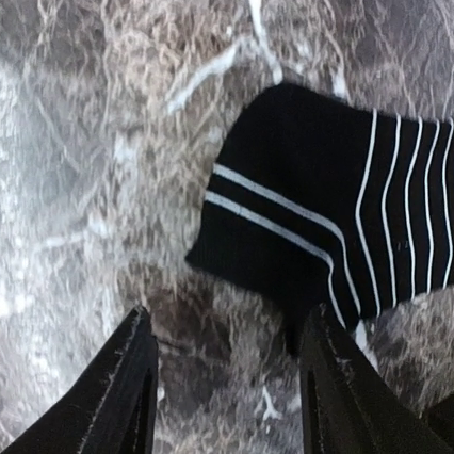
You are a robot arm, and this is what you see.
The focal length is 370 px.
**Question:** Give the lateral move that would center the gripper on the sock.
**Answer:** 0.045m to the right

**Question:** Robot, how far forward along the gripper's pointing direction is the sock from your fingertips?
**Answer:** 0.056m

